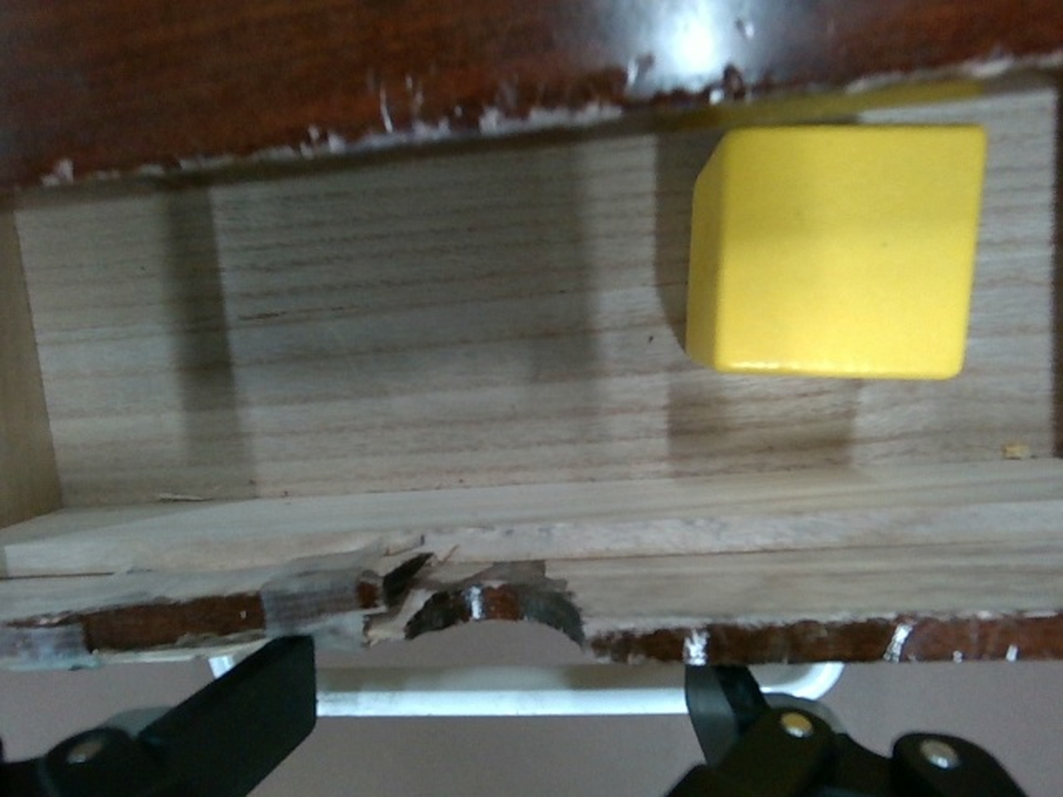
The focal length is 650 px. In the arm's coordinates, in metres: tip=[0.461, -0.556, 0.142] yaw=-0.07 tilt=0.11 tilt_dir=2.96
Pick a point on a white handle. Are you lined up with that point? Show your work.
White handle: pixel (548, 701)
Spot straight below the gripper: (514, 601)
Error right in the picture ≈ 0.011 m
Error up in the picture ≈ -0.025 m
Picture right, in the arm's axes = (cos(yaw), sin(yaw)) = (cos(-0.07), sin(-0.07)) = (0.998, -0.070)
Picture up, in the arm's axes = (-sin(yaw), cos(yaw)) = (0.070, 0.998)
Move = error right × picture right + error up × picture up = 0.011 × (0.998, -0.070) + (-0.025) × (0.070, 0.998) = (0.009, -0.026) m
Goal = tip + move = (0.461, -0.556) + (0.009, -0.026) = (0.470, -0.582) m
Distance to move = √(0.009² + (-0.026)²) = 0.028 m
Lined up (within 0.02 m)? 0.028 ≥ 0.02, so no
